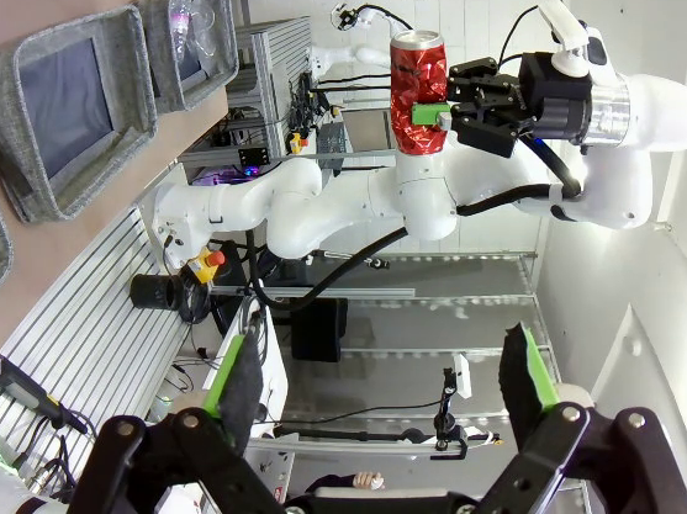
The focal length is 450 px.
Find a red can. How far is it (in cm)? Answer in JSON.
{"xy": [418, 63], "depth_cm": 40.4}
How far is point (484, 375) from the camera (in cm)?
317.7
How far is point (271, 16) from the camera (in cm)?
332.4
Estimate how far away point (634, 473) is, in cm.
7.6
